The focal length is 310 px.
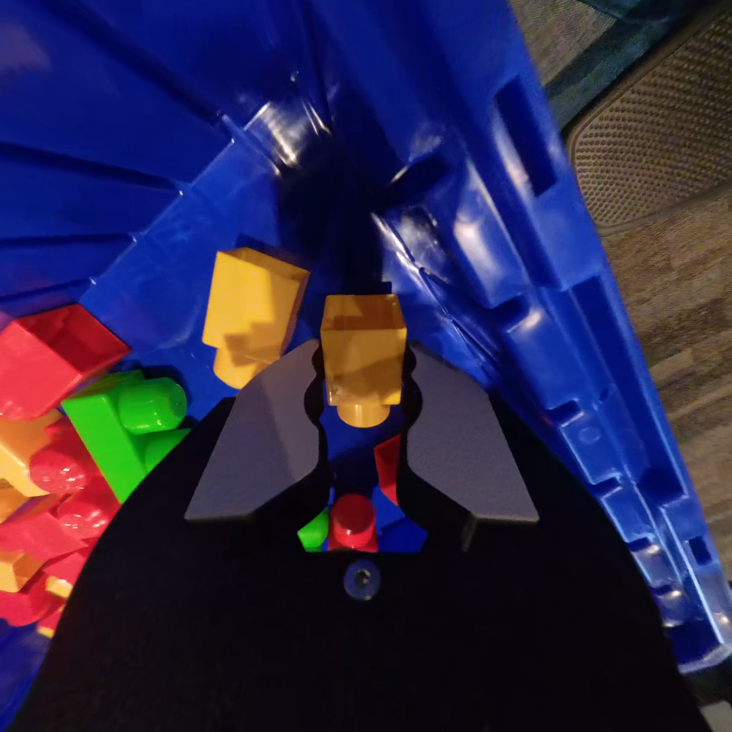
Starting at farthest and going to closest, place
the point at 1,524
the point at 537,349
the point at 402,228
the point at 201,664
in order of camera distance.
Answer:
the point at 1,524 → the point at 402,228 → the point at 537,349 → the point at 201,664

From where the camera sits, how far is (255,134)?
0.402ft

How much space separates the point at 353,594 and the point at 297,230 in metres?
0.14

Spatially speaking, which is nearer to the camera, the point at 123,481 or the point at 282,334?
the point at 282,334

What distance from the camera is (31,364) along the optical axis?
130mm

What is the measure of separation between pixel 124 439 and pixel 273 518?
129 mm

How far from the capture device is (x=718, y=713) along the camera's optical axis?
1209mm

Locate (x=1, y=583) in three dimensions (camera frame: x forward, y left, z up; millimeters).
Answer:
(194, 231, -138)

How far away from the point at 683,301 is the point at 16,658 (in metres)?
1.55

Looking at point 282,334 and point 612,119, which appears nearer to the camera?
point 282,334

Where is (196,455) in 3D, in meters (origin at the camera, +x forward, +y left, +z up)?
(0.074, 0.041, -0.022)

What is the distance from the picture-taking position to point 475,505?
6.4 centimetres

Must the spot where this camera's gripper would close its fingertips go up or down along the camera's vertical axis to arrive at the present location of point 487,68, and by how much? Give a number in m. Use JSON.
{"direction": "up", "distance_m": 0.031}

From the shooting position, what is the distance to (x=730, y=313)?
101.1 cm

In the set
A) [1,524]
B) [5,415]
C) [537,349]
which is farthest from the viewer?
[1,524]

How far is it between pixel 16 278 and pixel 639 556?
22.8 cm

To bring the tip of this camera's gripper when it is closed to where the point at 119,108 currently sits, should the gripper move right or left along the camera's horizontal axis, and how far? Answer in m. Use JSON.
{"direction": "left", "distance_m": 0.059}

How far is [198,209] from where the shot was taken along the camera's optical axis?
0.13m

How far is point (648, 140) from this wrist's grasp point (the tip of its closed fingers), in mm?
181

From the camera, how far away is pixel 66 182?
0.08 m

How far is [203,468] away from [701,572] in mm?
144

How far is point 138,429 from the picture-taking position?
149 mm

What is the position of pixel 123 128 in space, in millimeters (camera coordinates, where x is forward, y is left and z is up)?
(81, 64, 63)

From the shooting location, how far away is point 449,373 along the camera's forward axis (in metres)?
0.10

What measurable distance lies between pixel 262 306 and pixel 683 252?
1.32 m

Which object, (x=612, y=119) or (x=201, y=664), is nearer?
(x=201, y=664)

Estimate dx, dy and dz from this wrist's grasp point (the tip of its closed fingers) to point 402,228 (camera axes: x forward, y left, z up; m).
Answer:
(-0.028, -0.015, 0.042)
